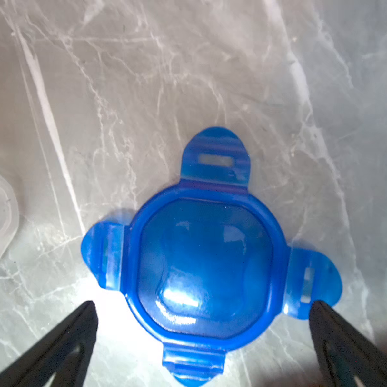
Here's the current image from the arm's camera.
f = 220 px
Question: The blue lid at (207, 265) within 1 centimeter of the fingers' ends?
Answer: No

